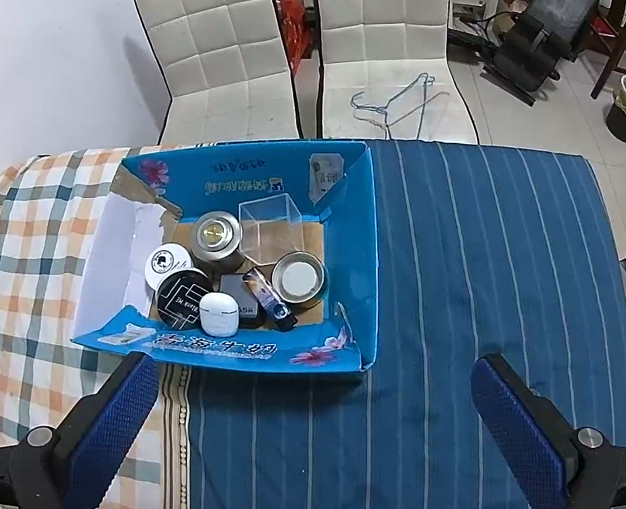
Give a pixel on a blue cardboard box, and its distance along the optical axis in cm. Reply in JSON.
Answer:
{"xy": [354, 230], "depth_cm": 41.1}

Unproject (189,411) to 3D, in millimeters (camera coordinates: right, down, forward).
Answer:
(-153, 196, 424)

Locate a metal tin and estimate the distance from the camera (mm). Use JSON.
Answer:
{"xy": [217, 236], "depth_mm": 457}

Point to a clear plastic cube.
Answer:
(269, 218)

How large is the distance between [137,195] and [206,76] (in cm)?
77.2

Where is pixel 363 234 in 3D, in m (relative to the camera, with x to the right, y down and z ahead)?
(0.052, -0.020, 0.387)

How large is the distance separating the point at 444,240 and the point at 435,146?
0.16 metres

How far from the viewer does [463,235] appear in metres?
0.48

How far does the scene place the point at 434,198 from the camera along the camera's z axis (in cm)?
50.9

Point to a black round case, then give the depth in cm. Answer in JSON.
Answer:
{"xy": [183, 300], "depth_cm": 43.4}

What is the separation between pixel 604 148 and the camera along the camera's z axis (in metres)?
1.34

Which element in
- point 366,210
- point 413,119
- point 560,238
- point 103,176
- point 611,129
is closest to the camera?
point 366,210

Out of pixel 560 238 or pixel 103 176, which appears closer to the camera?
pixel 560 238

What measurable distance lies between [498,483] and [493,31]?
2.04 m

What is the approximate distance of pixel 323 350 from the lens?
381mm

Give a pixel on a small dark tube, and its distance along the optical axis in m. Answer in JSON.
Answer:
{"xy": [268, 297], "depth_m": 0.433}

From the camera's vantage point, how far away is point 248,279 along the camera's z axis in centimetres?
44.6

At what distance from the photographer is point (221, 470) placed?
0.39 m

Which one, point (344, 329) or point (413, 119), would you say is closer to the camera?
point (344, 329)

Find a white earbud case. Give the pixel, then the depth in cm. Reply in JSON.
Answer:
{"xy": [219, 311], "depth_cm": 41.0}

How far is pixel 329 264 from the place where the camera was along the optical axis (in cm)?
46.5

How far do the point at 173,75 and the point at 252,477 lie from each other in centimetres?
113.3

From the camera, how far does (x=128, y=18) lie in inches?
39.34
